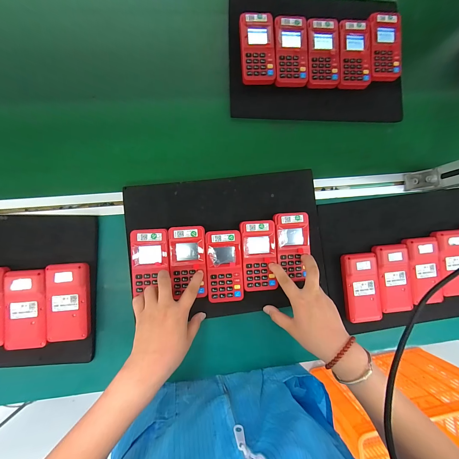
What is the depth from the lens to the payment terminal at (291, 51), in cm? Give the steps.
Opposite edges: (291, 16), (291, 87)
Physical size parallel to the image plane ≈ 13.4 cm
Size in the image = 87 − 16 = 71 px
Focal length ≈ 220 px
Depth = focal length × physical size / size in the image = 220 × 13.4 / 71 = 41.5 cm
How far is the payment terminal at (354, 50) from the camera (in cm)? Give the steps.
Opposite edges: (354, 20), (354, 89)
Physical size parallel to the image plane ≈ 13.5 cm
Size in the image = 89 − 20 = 69 px
Depth = focal length × physical size / size in the image = 220 × 13.5 / 69 = 43.0 cm
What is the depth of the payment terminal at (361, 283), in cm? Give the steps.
Opposite edges: (357, 253), (365, 322)
Physical size parallel to the image plane ≈ 12.9 cm
Size in the image = √((365 − 357)² + (322 − 253)²) = 69 px
Depth = focal length × physical size / size in the image = 220 × 12.9 / 69 = 41.1 cm
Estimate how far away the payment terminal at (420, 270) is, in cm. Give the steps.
Opposite edges: (422, 237), (429, 304)
Physical size parallel to the image plane ≈ 12.8 cm
Size in the image = √((429 − 422)² + (304 − 237)²) = 67 px
Depth = focal length × physical size / size in the image = 220 × 12.8 / 67 = 42.0 cm
